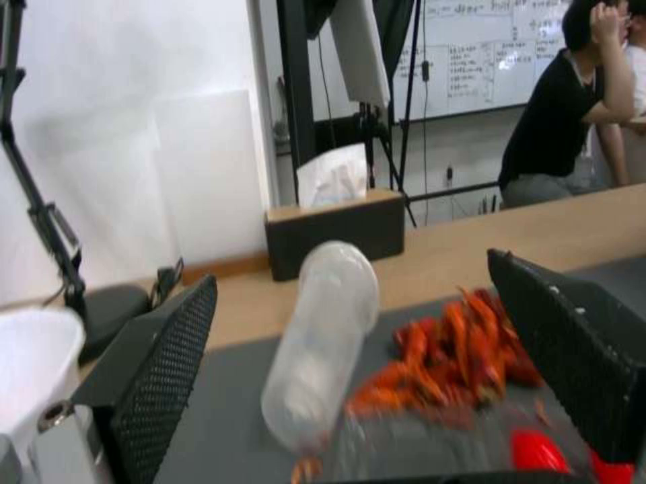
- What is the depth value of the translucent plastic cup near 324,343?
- ~11.2in
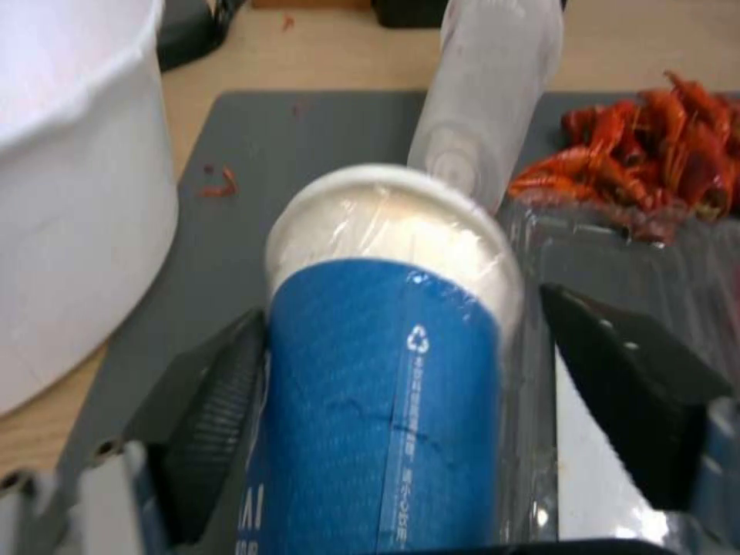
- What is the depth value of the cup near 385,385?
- ~3.6in
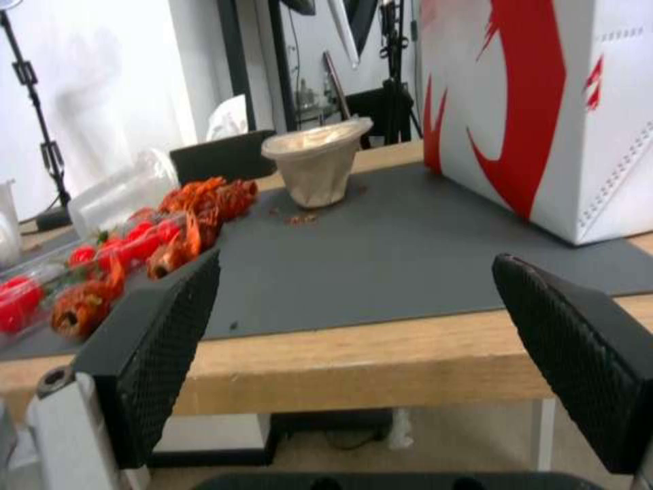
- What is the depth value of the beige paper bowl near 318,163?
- ~15.3in
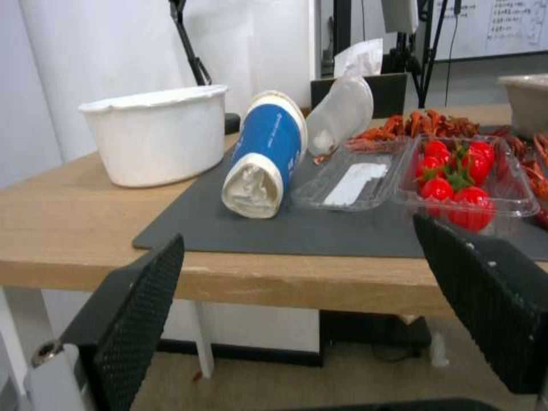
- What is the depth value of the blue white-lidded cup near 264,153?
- ~11.1in
